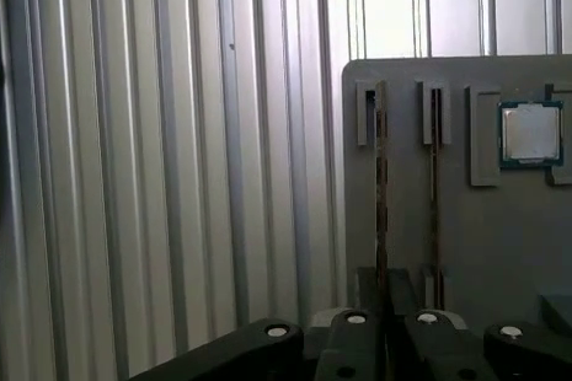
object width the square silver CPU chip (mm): 34
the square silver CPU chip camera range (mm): 273
